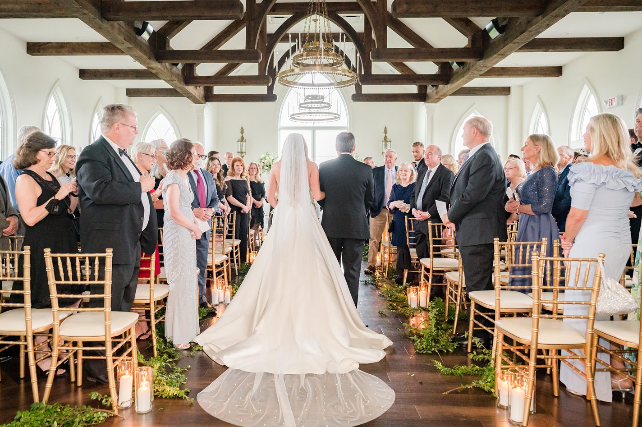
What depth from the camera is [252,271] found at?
3.92 metres

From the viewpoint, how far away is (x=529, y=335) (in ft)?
9.13

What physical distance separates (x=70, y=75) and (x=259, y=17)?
15.4 ft

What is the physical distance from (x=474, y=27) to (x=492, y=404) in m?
7.33

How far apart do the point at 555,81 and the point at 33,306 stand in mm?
11582

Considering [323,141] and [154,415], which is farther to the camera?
[323,141]

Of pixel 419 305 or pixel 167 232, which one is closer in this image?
pixel 167 232

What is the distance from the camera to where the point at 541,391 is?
3204 millimetres

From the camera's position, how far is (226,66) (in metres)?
12.6

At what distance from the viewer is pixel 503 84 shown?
42.4 ft

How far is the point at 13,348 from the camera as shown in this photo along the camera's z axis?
151 inches

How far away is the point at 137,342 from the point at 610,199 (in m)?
3.93

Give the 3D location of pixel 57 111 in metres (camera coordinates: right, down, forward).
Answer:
(-5.87, -2.28, 10.24)

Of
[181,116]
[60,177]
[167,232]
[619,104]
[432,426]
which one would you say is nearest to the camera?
[432,426]

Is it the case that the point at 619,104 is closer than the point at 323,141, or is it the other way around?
the point at 619,104

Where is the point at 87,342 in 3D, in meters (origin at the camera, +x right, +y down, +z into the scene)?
(-1.78, 0.98, 3.51)

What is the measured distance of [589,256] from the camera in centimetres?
314

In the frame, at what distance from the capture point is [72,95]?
10627mm

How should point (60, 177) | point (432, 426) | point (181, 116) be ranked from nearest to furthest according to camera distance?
point (432, 426)
point (60, 177)
point (181, 116)

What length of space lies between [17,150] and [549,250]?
4387 mm

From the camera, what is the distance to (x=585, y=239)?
10.3 ft

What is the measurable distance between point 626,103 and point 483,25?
2.86 meters

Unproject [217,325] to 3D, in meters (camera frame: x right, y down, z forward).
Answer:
(-0.85, 0.93, 3.83)
